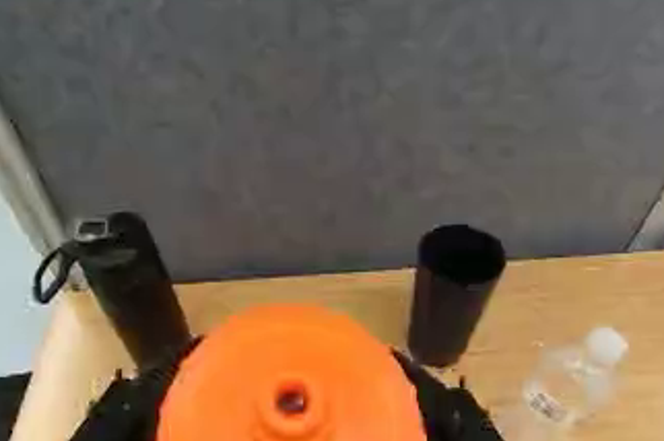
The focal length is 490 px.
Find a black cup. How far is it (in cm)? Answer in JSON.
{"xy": [460, 258], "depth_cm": 56.4}
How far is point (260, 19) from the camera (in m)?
0.488
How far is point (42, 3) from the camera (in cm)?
46.4
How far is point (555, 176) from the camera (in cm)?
65.2
